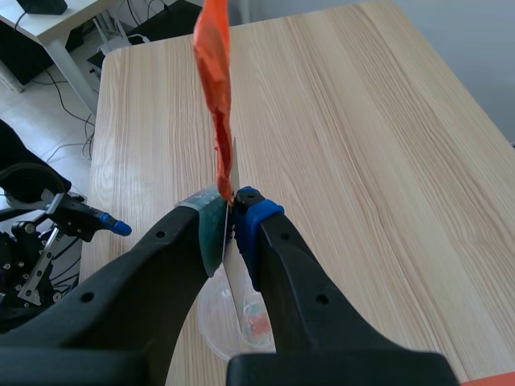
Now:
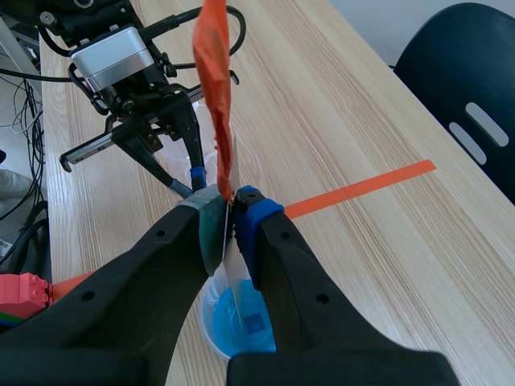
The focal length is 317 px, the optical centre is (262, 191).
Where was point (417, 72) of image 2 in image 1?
out of view
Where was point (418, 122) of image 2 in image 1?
out of view
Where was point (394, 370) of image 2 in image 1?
on the gripper
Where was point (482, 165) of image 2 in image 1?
out of view
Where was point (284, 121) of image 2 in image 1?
[366, 246]
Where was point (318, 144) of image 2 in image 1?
[410, 294]
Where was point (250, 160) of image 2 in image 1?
hidden
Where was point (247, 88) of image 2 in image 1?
[321, 186]
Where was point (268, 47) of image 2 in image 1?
[354, 124]
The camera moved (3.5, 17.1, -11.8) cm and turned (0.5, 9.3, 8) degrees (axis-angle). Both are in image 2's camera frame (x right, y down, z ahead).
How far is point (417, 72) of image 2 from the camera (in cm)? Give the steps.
Match in image 1: out of view, so can't triangulate
Estimated depth ≈ 66.0 cm
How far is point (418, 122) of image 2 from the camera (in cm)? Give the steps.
Match in image 1: out of view, so can't triangulate
Estimated depth ≈ 50.8 cm
